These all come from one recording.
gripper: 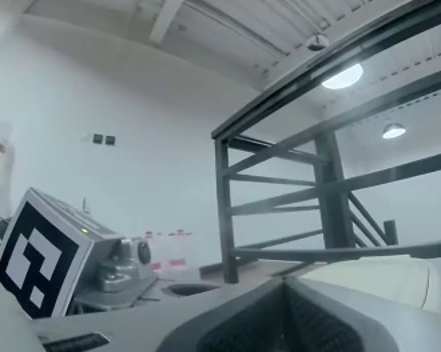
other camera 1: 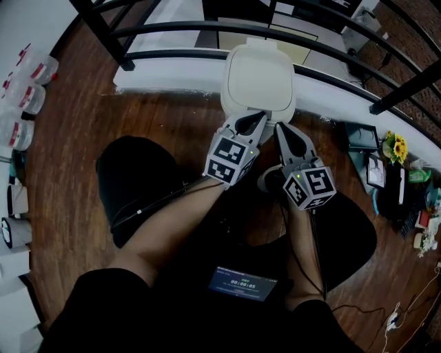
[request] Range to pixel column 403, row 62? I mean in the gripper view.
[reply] approx. 9.1 feet
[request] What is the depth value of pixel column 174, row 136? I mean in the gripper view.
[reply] approx. 9.0 feet
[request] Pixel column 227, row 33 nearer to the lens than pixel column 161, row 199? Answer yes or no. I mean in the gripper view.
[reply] no
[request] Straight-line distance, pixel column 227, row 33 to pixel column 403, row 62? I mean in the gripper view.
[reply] approx. 12.3 feet
